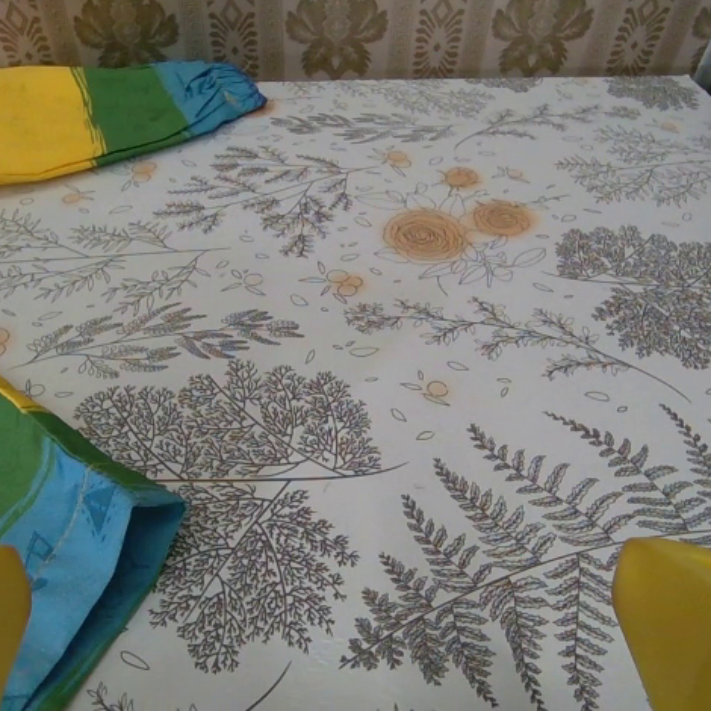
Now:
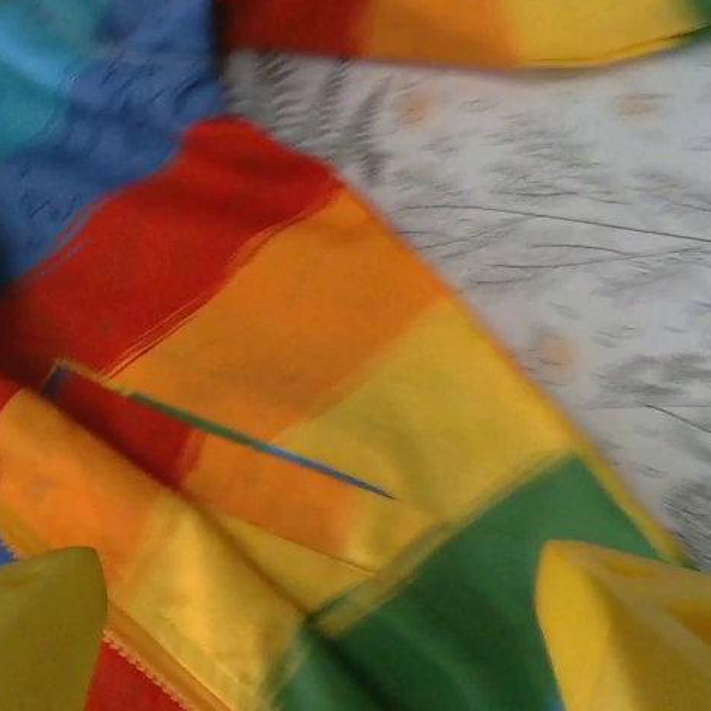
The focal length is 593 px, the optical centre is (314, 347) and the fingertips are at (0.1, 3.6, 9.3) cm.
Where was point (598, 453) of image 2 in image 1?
[22, 393]
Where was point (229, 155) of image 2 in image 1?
out of view
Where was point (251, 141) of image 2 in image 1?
out of view
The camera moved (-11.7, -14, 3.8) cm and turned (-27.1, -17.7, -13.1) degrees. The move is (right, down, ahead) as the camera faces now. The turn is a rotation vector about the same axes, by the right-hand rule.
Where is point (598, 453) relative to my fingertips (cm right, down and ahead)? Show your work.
Same point in image 1: (22, 393)
Lens distortion: small
Corrected for the turn = (22, 393) rotated by (27.1, 17.7, 13.1) degrees = (239, 60)
Disparity in y = 60 - 453 = -393 px
Pixels from centre = 60 - 347 = -287 px
Depth = (focal length * move down - pixels from centre * move ahead) / disparity = (593 * (-14) - (-287) * 3.8) / (-393) = (-8302 - (-1090.6)) / (-393) = -7211.4 / (-393) = 18.3 cm
Right of the camera = (x - centre x) * depth / focal length = (598 - 314) * 18.3 / 593 = 8.8 cm
Down from the camera = (y - centre y) * depth / focal length = (453 - 347) * 18.3 / 593 = 3.3 cm
From the fingertips = (right, down, depth) - fingertips = (8.8, 3.3, 18.3) - (0.1, 3.6, 9.3) = (8.7, -0.3, 9.0) cm
Between the fingers? no
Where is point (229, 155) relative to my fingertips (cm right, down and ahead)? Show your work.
Same point in image 1: out of view, so can't triangulate
Depth ≈ 21.7 cm
Right of the camera = (x - centre x) * depth / focal length = (229 - 314) * 21.7 / 593 = -3.1 cm
Down from the camera = (y - centre y) * depth / focal length = (155 - 347) * 21.7 / 593 = -7.0 cm
From the fingertips = (right, down, depth) - fingertips = (-3.1, -7.0, 21.7) - (0.1, 3.6, 9.3) = (-3.2, -10.6, 12.4) cm
Between the fingers? no
